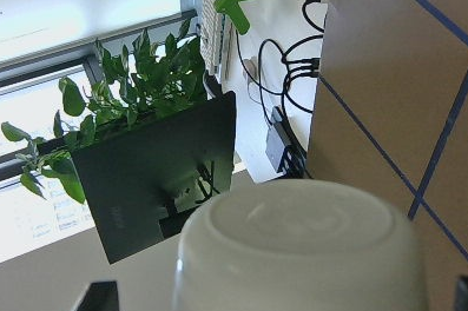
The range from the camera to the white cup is 119 mm.
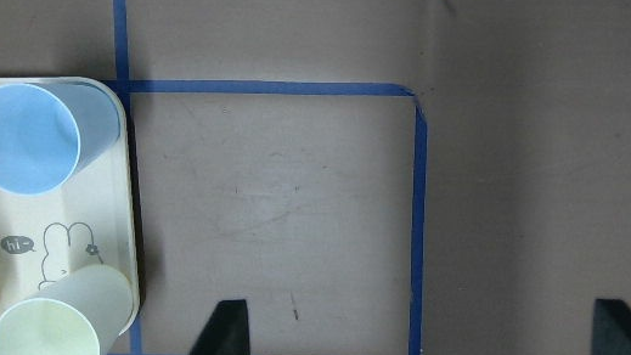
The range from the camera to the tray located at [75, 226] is 471 mm.
